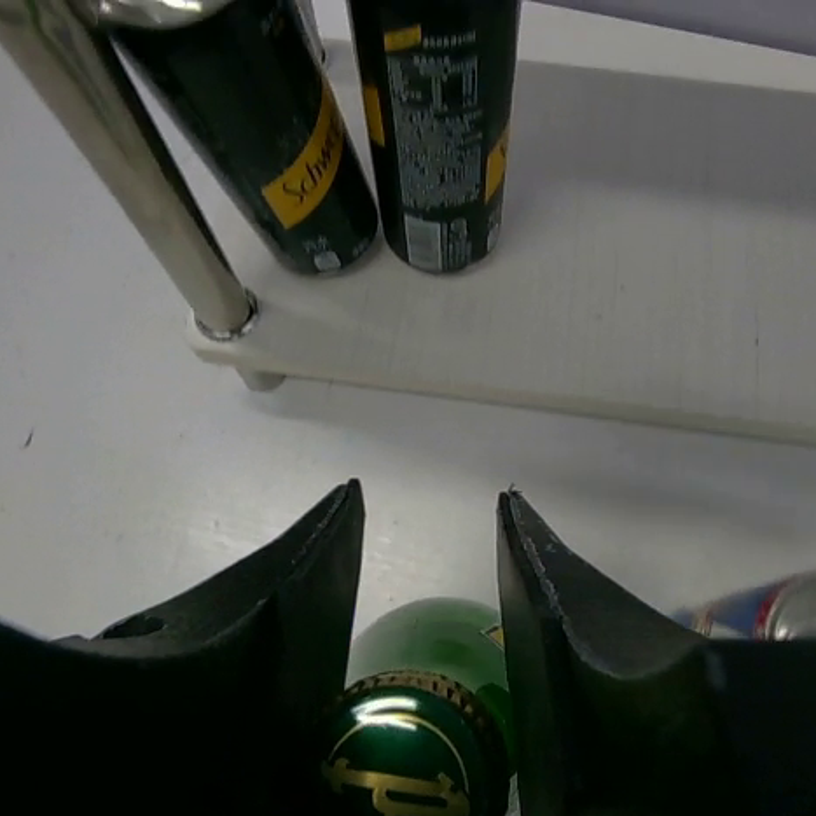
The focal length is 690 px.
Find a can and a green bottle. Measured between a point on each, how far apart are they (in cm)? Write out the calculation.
Can: pixel (435, 62), depth ≈ 21.4 cm
Green bottle: pixel (416, 746), depth ≈ 9.7 cm
Difference in the image plane ≈ 16.0 cm
Depth difference = 21.4 − 9.7 = 11.7 cm
Total distance = √(difference in the image plane² + depth difference²) = √(16.0² + 11.7²) = 19.8 cm
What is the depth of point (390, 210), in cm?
29.3
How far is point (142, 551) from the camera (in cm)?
34.9
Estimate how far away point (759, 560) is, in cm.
34.7
